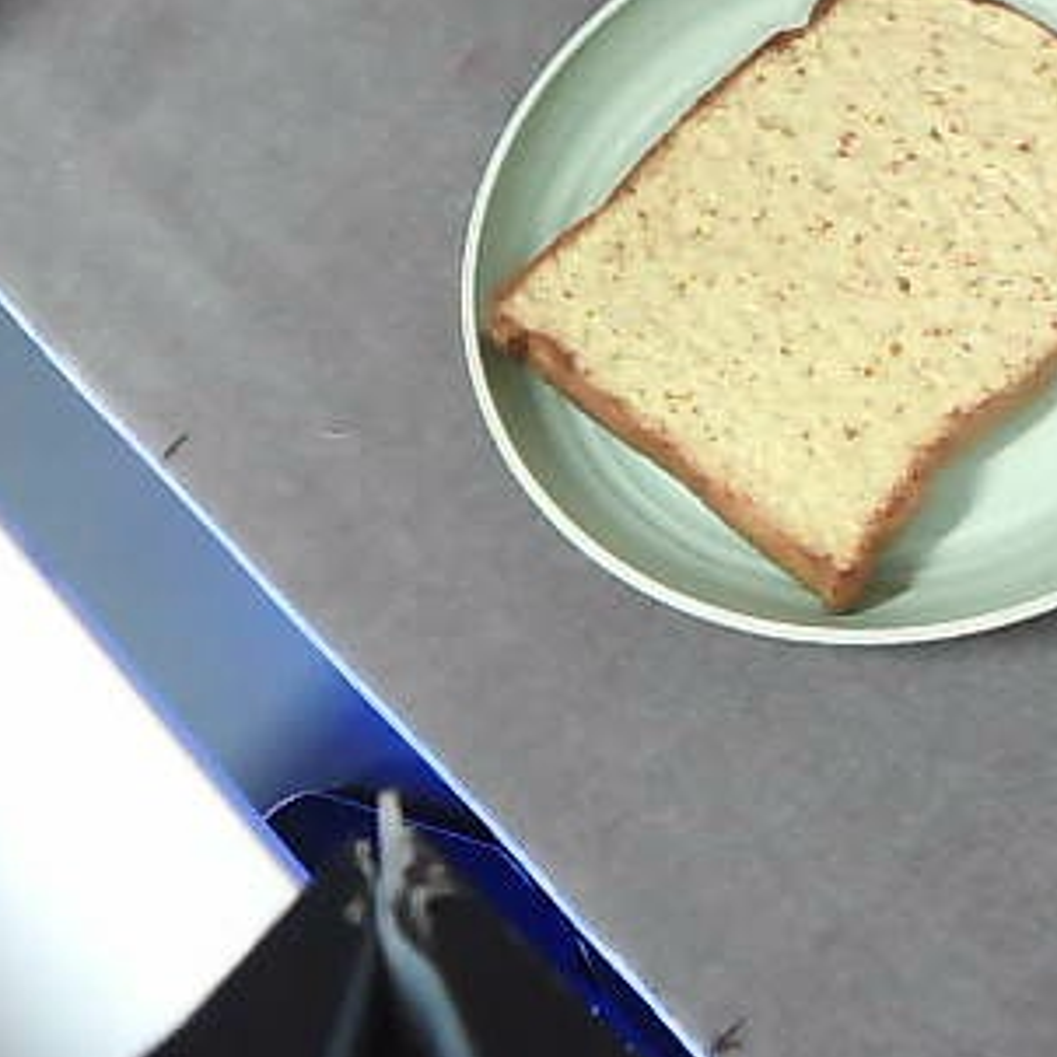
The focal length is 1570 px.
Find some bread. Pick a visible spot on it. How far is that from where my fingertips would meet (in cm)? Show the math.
Where the fingertips would meet: pixel (386, 880), depth ~ 13.4 cm
Bread: pixel (887, 229), depth ~ 38.6 cm
Forward = object depth - fingertip depth = 38.6 - 13.4 = 25.2 cm
Right of the fingertips ~ 12.2 cm
Down from the fingertips ~ -11.1 cm
Straight-line distance = sqrt(forward**2 + right**2 + down**2) = sqrt(25.2**2 + 12.2**2 + (-11.1)**2) = 30.1 cm
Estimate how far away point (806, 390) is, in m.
0.378
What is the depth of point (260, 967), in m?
0.103
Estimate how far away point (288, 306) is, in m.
0.452
